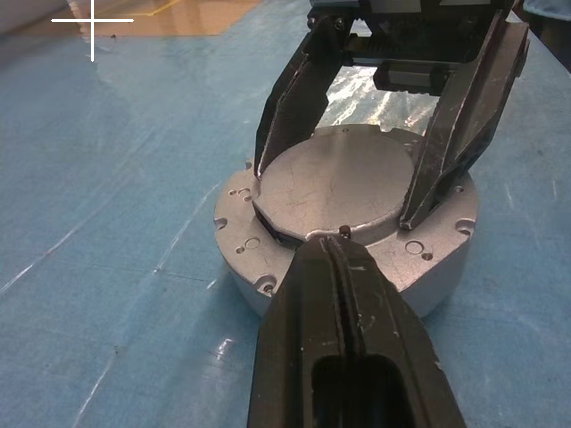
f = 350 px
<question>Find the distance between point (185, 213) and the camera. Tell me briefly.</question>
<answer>About 187 mm from the camera.</answer>
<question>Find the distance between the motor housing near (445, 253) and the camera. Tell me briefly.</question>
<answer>About 97 mm from the camera.</answer>
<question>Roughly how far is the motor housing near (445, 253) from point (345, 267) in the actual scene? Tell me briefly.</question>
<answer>Best guess: 37 mm.</answer>
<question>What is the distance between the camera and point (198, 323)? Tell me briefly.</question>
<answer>141 mm or so.</answer>
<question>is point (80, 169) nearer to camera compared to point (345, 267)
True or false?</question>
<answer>false</answer>
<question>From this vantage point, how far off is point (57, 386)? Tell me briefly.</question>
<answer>Looks like 126 mm.</answer>
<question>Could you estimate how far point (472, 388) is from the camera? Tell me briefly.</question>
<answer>Close to 118 mm.</answer>
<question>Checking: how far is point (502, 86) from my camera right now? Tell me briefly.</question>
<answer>I'd say 108 mm.</answer>
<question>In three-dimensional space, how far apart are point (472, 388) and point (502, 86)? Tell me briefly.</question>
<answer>100 mm</answer>
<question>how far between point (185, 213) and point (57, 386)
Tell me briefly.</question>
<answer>Close to 94 mm.</answer>
